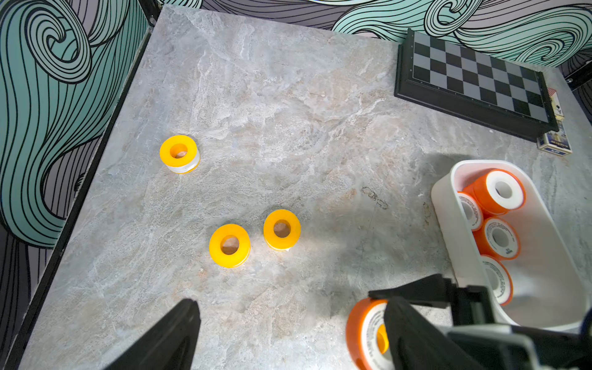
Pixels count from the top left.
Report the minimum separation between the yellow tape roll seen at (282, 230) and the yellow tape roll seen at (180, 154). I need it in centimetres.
15.7 centimetres
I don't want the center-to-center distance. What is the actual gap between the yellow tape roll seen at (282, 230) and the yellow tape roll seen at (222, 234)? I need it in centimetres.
2.3 centimetres
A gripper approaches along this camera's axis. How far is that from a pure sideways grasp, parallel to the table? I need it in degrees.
66 degrees
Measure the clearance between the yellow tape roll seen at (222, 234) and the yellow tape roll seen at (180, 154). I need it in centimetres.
11.9 centimetres
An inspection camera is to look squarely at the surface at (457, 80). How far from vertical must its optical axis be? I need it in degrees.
1 degree
